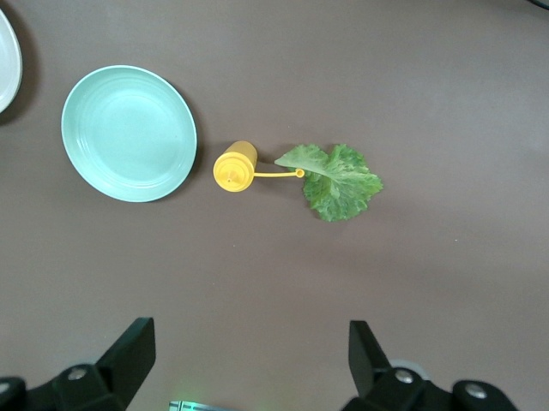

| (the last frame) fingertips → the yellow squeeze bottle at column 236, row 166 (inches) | 9.4 |
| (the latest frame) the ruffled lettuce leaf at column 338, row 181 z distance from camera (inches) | 20.3 |
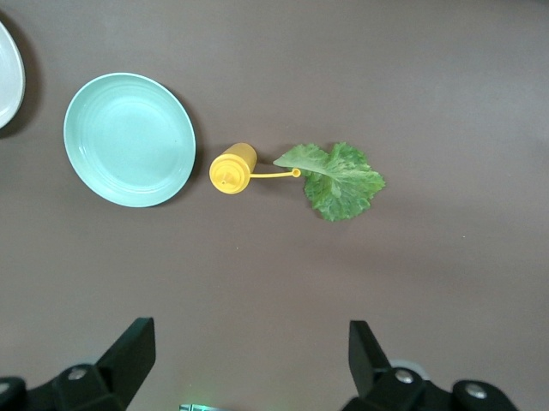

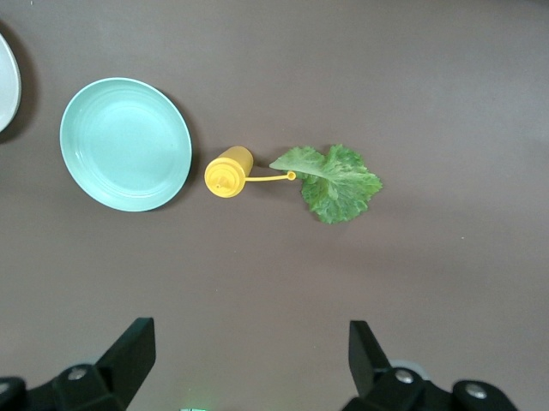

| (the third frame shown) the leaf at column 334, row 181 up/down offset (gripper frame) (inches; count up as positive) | 2.3 |
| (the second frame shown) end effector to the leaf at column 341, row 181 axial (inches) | 13.9 |
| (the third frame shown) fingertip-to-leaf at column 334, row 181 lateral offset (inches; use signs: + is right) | 4.0 |
